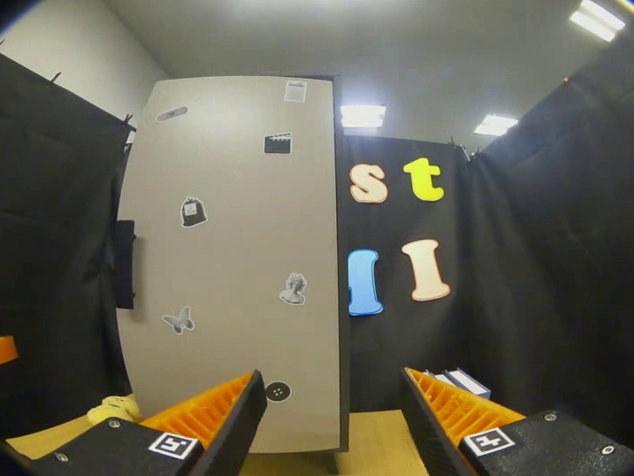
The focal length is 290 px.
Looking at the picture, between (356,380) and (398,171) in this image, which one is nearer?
(356,380)

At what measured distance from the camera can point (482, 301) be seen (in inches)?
37.37

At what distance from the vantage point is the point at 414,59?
189.7cm

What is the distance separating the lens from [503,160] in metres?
0.99

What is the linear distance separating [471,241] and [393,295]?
450 mm

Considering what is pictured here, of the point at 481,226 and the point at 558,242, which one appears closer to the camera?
the point at 558,242

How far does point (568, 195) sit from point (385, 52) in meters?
2.07

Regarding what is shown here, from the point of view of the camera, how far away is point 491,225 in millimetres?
1047

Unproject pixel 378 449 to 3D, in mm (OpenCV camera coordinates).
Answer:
(142, 572, 483)

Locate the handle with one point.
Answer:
(125, 263)

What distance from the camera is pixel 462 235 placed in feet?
3.76

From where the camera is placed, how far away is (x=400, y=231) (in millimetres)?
1180

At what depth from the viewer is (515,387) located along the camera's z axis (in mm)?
659

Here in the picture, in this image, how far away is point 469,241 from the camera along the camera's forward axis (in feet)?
3.64

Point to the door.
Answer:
[231,266]

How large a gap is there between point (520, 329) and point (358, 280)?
2.198 ft

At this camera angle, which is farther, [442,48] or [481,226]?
[442,48]

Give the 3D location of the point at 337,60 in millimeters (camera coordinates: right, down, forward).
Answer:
(158, -1787, 2038)

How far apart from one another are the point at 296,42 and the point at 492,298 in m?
2.45
